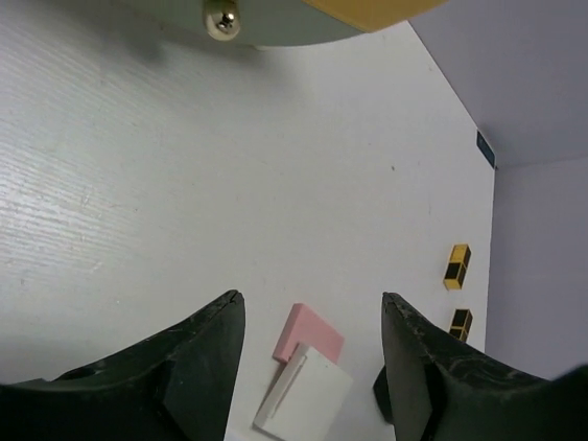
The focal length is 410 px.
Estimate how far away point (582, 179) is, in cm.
79.4
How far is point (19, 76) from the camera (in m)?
0.213
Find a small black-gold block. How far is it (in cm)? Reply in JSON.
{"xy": [461, 255], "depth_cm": 63.8}
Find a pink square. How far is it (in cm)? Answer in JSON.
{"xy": [305, 328], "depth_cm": 36.6}
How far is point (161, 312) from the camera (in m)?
0.270
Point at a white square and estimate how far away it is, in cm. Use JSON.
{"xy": [300, 408], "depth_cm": 34.6}
